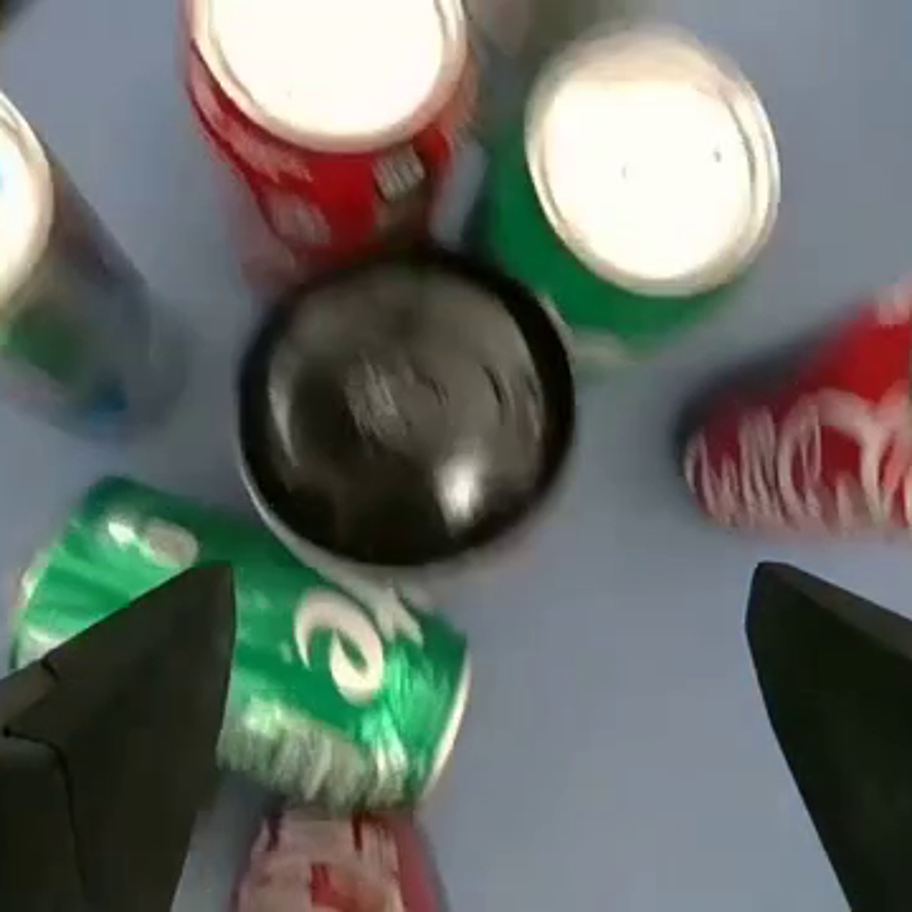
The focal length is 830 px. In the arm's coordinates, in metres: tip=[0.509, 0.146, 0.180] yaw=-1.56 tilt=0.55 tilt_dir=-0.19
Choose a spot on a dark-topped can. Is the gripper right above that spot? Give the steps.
Dark-topped can: at (406, 419)
Going straight down, the gripper lands at: (404, 605)
Error right in the picture ≈ -0.011 m
Error up in the picture ≈ 0.026 m
Picture right, in the arm's axes = (cos(yaw), sin(yaw)) = (cos(-1.56), sin(-1.56)) = (0.011, -1.000)
Picture up, in the arm's axes = (-sin(yaw), cos(yaw)) = (1.000, 0.011)
Move = error right × picture right + error up × picture up = -0.011 × (0.011, -1.000) + 0.026 × (1.000, 0.011) = (0.026, 0.011) m
Goal = tip + move = (0.509, 0.146) + (0.026, 0.011) = (0.535, 0.157) m
Distance to move = √(0.026² + 0.011²) = 0.028 m
Lined up (within 0.02 m)? 0.028 ≥ 0.02, so no
